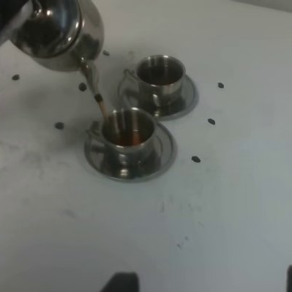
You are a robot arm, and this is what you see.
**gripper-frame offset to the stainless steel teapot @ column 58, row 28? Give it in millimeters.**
left by 110, then up by 49, then forward by 275

